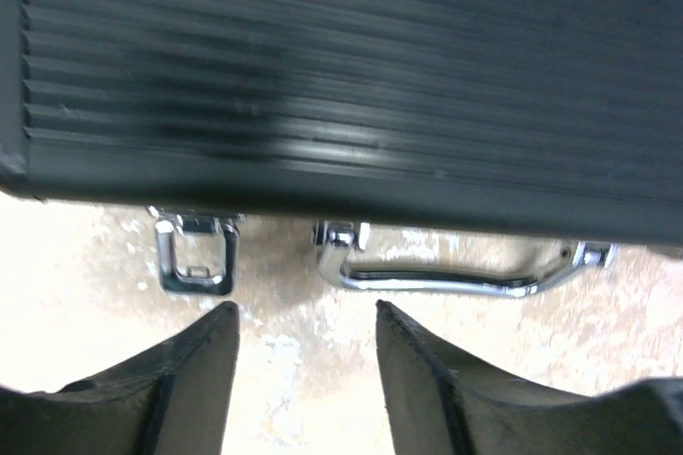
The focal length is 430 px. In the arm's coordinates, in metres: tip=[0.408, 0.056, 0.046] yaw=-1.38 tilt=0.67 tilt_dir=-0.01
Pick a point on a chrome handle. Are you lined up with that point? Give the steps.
Chrome handle: pixel (586, 254)
Spot straight below the gripper: (293, 288)
Error right in the image ≈ 0.112 m
Error up in the image ≈ 0.018 m
Image right, in the arm's axes = (cos(yaw), sin(yaw)) = (cos(-1.38), sin(-1.38)) = (0.190, -0.982)
Image up, in the arm's axes = (-sin(yaw), cos(yaw)) = (0.982, 0.190)
Move = error right × image right + error up × image up = 0.112 × (0.190, -0.982) + 0.018 × (0.982, 0.190) = (0.039, -0.107) m
New position = tip + move = (0.408, 0.056) + (0.039, -0.107) = (0.447, -0.051) m
Length of the move = √(0.039² + (-0.107)²) = 0.114 m
Lined up (within 0.02 m)? 0.114 ≥ 0.02, so no
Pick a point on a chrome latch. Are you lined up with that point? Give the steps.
Chrome latch: pixel (192, 282)
Spot straight below the gripper: (293, 288)
Error right in the image ≈ -0.038 m
Error up in the image ≈ 0.013 m
Image right, in the arm's axes = (cos(yaw), sin(yaw)) = (cos(-1.38), sin(-1.38)) = (0.190, -0.982)
Image up, in the arm's axes = (-sin(yaw), cos(yaw)) = (0.982, 0.190)
Move = error right × image right + error up × image up = -0.038 × (0.190, -0.982) + 0.013 × (0.982, 0.190) = (0.006, 0.040) m
New position = tip + move = (0.408, 0.056) + (0.006, 0.040) = (0.414, 0.096) m
Length of the move = √(0.006² + 0.040²) = 0.040 m
Lined up (within 0.02 m)? 0.040 ≥ 0.02, so no
